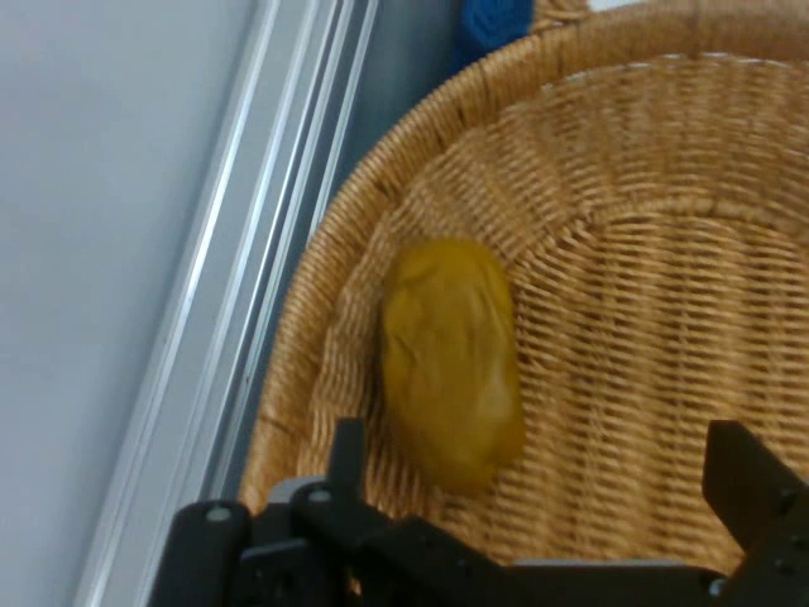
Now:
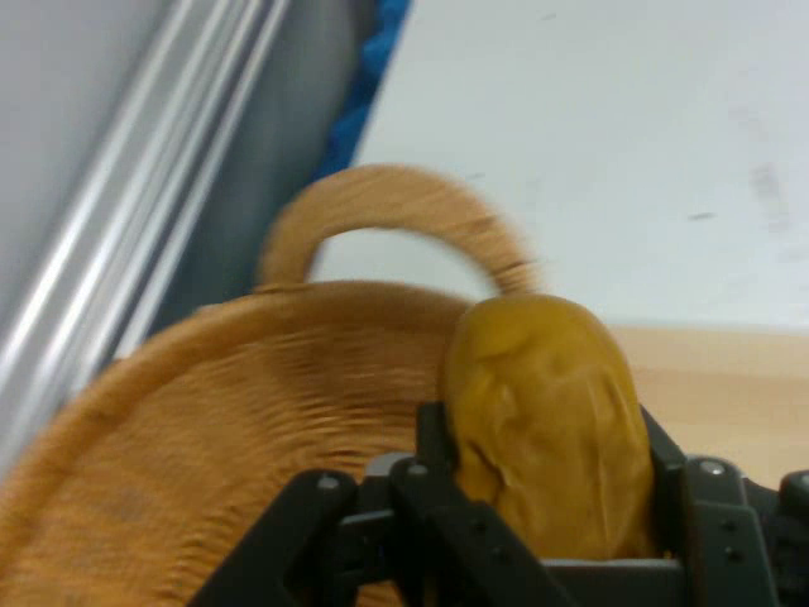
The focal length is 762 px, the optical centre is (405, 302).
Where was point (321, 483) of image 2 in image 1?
on the gripper
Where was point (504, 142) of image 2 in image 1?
out of view
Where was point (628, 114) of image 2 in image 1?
out of view
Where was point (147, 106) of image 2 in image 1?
out of view
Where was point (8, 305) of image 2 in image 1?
[215, 131]
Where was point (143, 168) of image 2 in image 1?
out of view
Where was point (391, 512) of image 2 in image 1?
on the gripper
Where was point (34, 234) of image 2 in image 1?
[227, 62]
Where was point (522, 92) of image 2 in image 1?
out of view
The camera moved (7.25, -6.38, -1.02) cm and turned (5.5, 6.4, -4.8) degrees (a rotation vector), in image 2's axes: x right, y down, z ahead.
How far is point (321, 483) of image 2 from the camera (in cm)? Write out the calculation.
In image 1: it moves with the camera, so can't triangulate
Estimated depth ≈ 12.9 cm
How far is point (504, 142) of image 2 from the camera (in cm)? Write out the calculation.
In image 1: out of view, so can't triangulate
Estimated depth ≈ 49.9 cm
